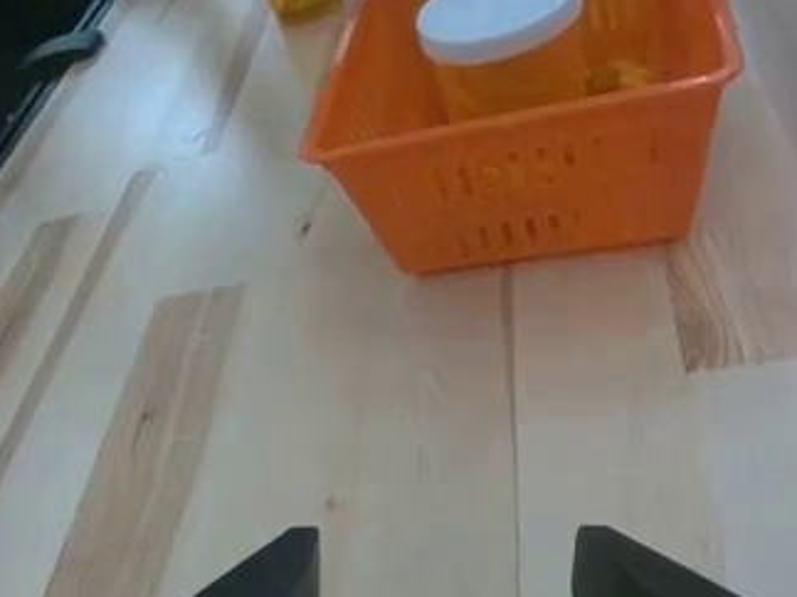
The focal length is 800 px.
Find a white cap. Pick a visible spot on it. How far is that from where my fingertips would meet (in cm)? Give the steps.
Where the fingertips would meet: at (453, 554), depth ≈ 10.9 cm
White cap: at (504, 8), depth ≈ 21.8 cm
Forward = object depth − fingertip depth = 21.8 − 10.9 = 10.9 cm
Right of the fingertips ≈ 2.5 cm
Down from the fingertips ≈ -13.1 cm
Straight-line distance = √(forward² + right² + down²) = √(10.9² + 2.5² + (-13.1)²) = 17.2 cm
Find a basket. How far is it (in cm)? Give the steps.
Pixel: (558, 178)
Opposite edges: (311, 124), (713, 119)
Size in pixels = √((713 − 311)² + (124 − 119)²) = 402 px
True size ≈ 11.1 cm
Distance from the camera = focal length × true size ÷ size in pixels = 800 × 11.1 ÷ 402 = 22.1 cm
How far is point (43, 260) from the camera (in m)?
0.352
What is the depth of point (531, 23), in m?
0.211
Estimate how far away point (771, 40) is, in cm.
28.9
